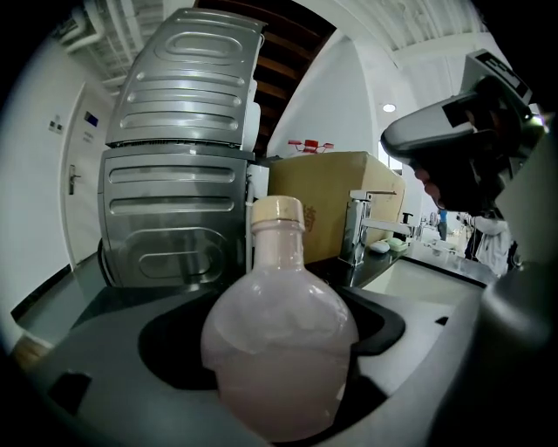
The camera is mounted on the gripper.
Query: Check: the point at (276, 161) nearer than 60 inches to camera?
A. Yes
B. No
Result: A
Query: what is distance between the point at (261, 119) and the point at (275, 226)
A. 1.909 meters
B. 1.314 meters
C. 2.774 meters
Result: A
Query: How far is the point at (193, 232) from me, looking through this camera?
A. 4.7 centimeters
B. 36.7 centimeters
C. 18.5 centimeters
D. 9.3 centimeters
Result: B
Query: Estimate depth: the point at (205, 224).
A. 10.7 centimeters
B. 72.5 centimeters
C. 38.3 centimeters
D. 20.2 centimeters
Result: C
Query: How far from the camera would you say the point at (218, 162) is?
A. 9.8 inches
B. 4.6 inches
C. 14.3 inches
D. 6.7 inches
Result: C
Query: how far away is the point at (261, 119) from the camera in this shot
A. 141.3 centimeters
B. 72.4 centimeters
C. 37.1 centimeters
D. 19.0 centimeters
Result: A
